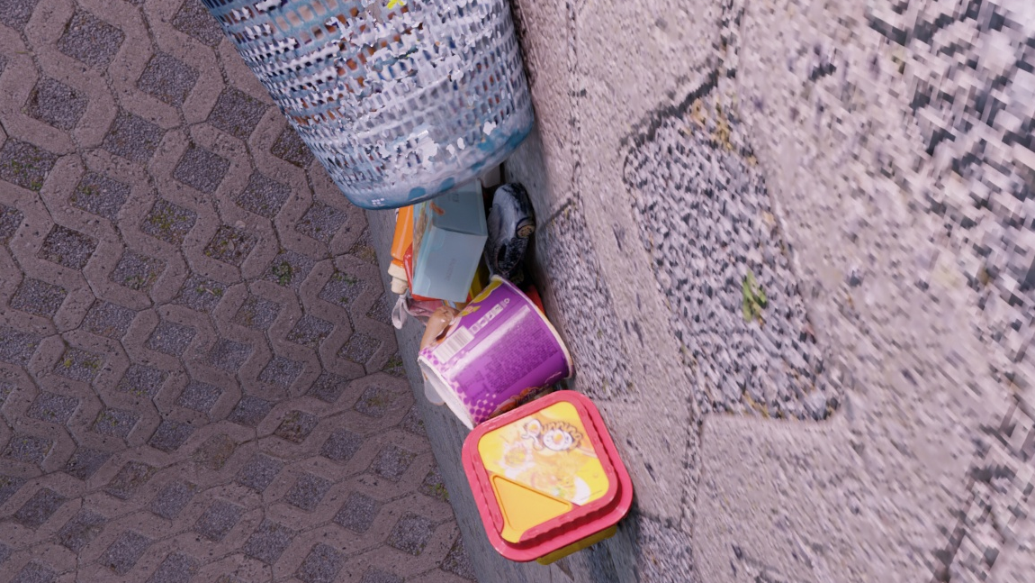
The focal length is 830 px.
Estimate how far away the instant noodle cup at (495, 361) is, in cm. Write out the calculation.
Edges: (428, 398), (529, 298)
Real size ≈ 12.2 cm
Size in the image = sqrt((529 - 428)^2 + (398 - 298)^2) = 142 px
Distance from the camera = focal length * real size / size in the image = 830 * 12.2 / 142 = 71.3 cm
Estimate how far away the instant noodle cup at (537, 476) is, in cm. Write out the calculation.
Edges: (515, 408), (577, 550)
Real size ≈ 12.6 cm
Size in the image = sqrt((577 - 515)^2 + (550 - 408)^2) = 155 px
Distance from the camera = focal length * real size / size in the image = 830 * 12.6 / 155 = 67.5 cm
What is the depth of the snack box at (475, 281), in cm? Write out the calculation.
Edges: (402, 263), (488, 282)
Real size ≈ 9.6 cm
Size in the image = sqrt((488 - 402)^2 + (282 - 263)^2) = 88 px
Distance from the camera = focal length * real size / size in the image = 830 * 9.6 / 88 = 90.5 cm
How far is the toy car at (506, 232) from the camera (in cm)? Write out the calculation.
Edges: (519, 183), (501, 276)
Real size ≈ 8.3 cm
Size in the image = sqrt((519 - 501)^2 + (276 - 183)^2) = 95 px
Distance from the camera = focal length * real size / size in the image = 830 * 8.3 / 95 = 72.5 cm
